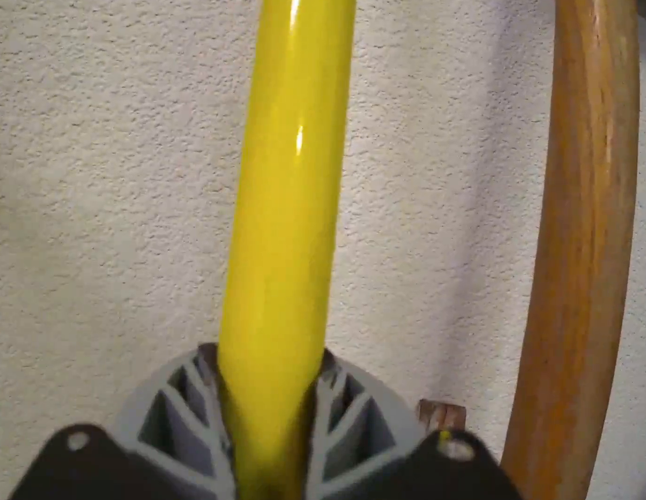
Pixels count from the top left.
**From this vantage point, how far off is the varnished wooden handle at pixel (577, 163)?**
Roughly 17.0 cm from the viewpoint.

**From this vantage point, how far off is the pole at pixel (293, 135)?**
Roughly 10.5 cm from the viewpoint.

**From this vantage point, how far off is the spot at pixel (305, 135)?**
Roughly 10.5 cm from the viewpoint.

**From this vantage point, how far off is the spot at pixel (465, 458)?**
Roughly 7.9 cm from the viewpoint.

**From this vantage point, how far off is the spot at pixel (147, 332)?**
Roughly 19.2 cm from the viewpoint.

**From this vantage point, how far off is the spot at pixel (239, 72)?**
Roughly 19.6 cm from the viewpoint.

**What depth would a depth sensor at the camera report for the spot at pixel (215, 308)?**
20.1 cm or so.

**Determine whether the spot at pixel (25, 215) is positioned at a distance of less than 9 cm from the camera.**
no

